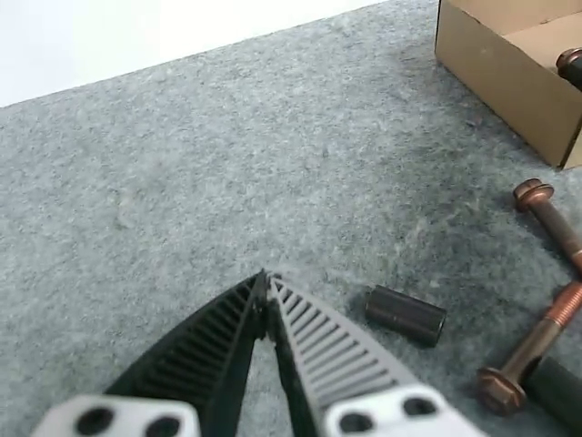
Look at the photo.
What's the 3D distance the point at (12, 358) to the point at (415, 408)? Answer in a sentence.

A straight line from the point at (12, 358) to the point at (415, 408) would be 23.0 cm long.

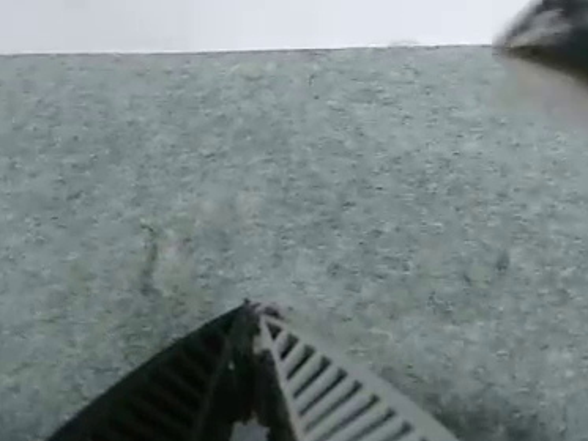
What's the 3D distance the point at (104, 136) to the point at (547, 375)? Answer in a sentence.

A straight line from the point at (104, 136) to the point at (547, 375) would be 25.5 cm long.

